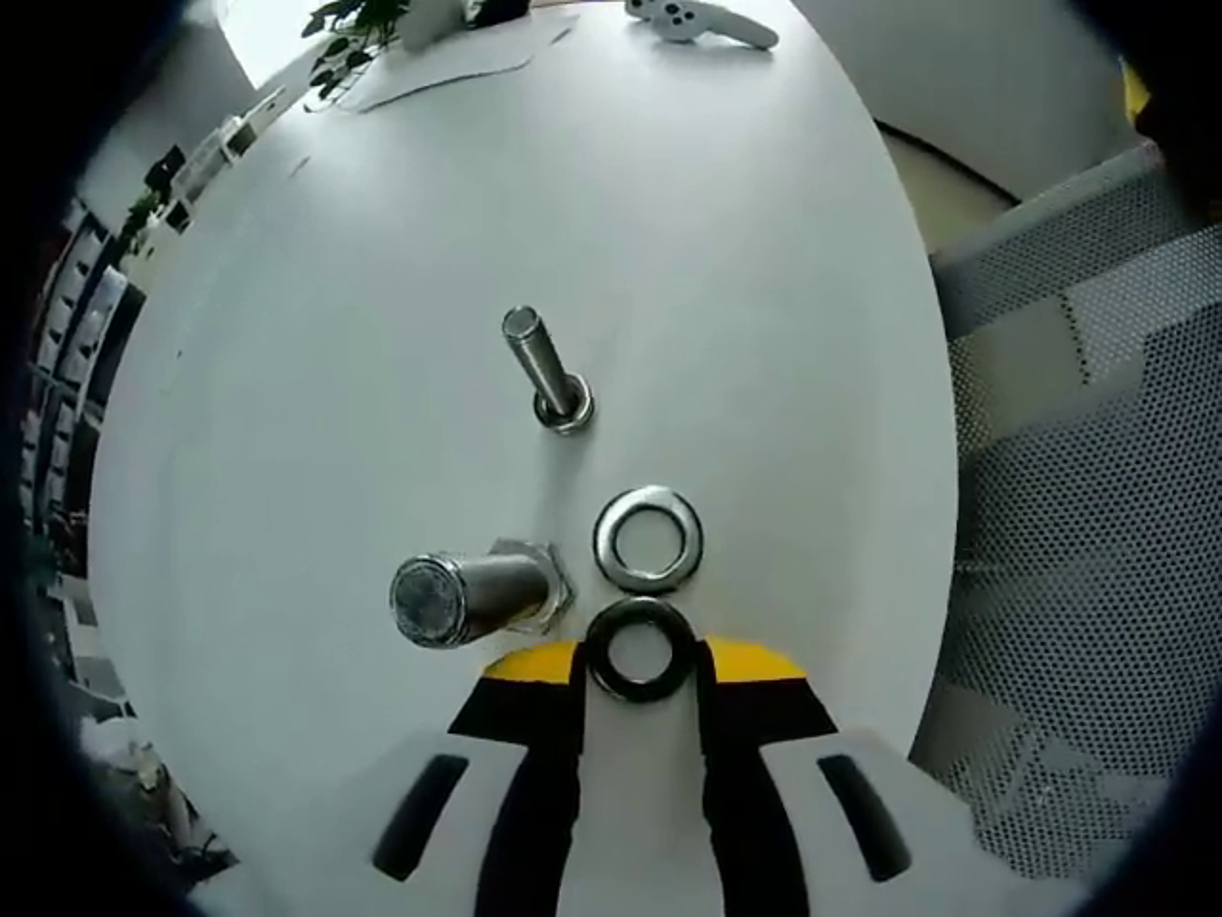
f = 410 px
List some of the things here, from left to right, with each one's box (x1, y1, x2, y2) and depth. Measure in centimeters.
1. large silver bolt: [390, 539, 571, 648]; 6.7 cm
2. large silver bolt: [502, 306, 594, 434]; 12.1 cm
3. silver metal washer: [533, 374, 596, 436]; 13.1 cm
4. silver metal washer: [594, 485, 703, 594]; 13.5 cm

